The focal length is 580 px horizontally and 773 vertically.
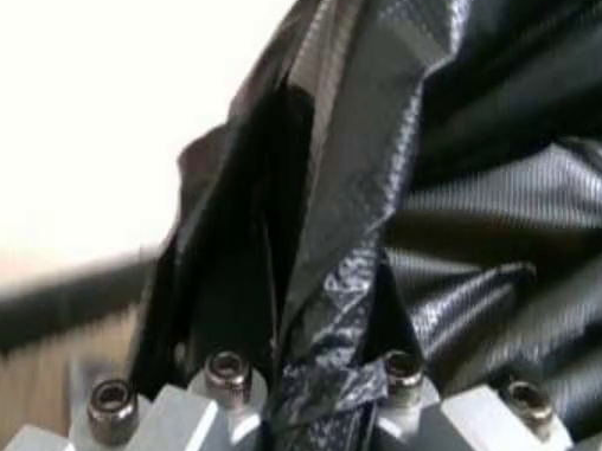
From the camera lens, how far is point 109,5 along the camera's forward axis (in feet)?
1.121

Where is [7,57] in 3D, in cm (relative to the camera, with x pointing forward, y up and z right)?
(31.8, 7.4, -17.0)

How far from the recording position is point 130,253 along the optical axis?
479 millimetres

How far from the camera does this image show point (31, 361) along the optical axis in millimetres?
454

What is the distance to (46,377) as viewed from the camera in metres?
0.454

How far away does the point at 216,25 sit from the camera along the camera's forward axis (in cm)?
40.1

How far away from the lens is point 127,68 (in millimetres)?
374

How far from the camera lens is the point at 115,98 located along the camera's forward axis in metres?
0.382

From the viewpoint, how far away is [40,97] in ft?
1.132

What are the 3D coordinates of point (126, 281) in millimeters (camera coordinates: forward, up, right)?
(492, -37, -152)

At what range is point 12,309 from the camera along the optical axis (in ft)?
1.402

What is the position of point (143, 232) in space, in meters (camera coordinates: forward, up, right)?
(0.475, -0.005, -0.132)
